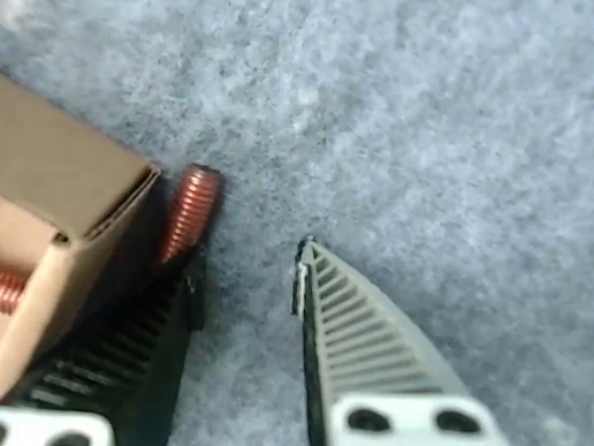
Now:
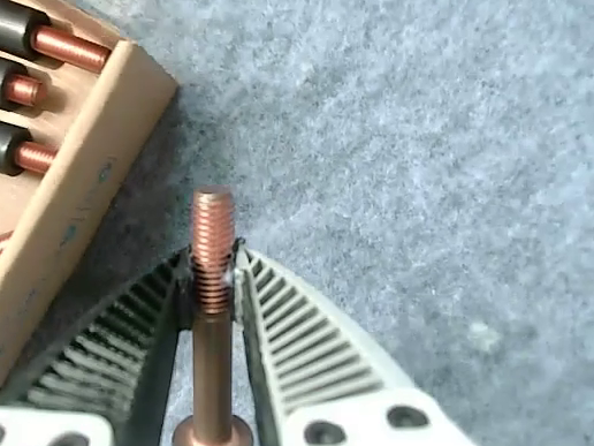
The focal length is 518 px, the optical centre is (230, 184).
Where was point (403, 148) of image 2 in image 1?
[455, 197]
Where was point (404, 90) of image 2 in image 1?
[458, 113]
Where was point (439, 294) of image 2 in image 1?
[499, 380]
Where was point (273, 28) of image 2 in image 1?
[248, 25]
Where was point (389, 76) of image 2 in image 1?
[436, 93]
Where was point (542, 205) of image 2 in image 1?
out of view
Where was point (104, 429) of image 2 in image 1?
on the gripper
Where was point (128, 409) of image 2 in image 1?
on the gripper
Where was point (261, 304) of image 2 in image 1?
on the gripper
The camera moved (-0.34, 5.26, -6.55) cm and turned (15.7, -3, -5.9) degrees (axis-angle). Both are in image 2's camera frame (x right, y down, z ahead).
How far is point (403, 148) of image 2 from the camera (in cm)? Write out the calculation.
Match in image 1: (455, 197)
Lens distortion: small
Corrected for the turn = (455, 197) rotated by (-15.7, 3, 5.9) degrees = (491, 373)
Shift in y = 373 - 148 = 225 px
Pixels from centre = 373 - 184 = 189 px
Depth = (focal length × move down - pixels from centre × move ahead) / shift = (518 × 5.26 - 189 × (-6.55)) / 225 = (2724.68 - (-1237.95)) / 225 = 3962.63 / 225 = 17.6 cm
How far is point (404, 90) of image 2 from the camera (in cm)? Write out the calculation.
Match in image 1: (458, 113)
Lens distortion: small
Corrected for the turn = (458, 113) rotated by (-15.7, 3, 5.9) degrees = (492, 282)
Shift in y = 282 - 90 = 192 px
Pixels from centre = 282 - 184 = 98 px
Depth = (focal length × move down - pixels from centre × move ahead) / shift = (518 × 5.26 - 98 × (-6.55)) / 192 = (2724.68 - (-641.9)) / 192 = 3366.58 / 192 = 17.5 cm
